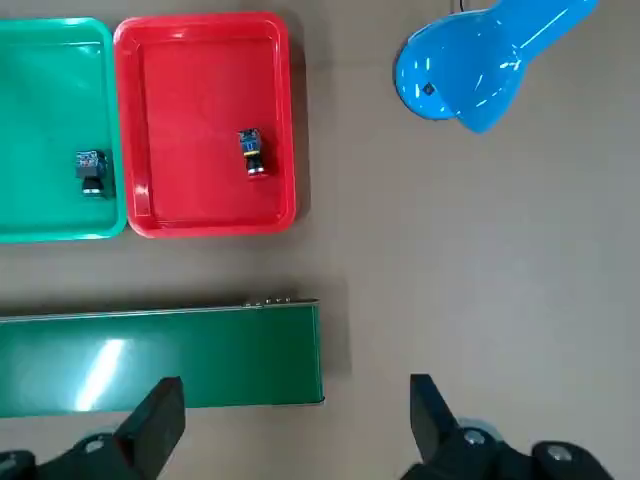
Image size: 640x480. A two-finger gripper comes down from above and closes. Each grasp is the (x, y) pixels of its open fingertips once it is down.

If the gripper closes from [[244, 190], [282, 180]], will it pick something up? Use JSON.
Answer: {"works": false, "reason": "slips"}

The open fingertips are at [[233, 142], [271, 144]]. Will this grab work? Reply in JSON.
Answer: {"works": true}

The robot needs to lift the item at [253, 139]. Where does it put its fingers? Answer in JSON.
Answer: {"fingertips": [[241, 159], [270, 152]]}

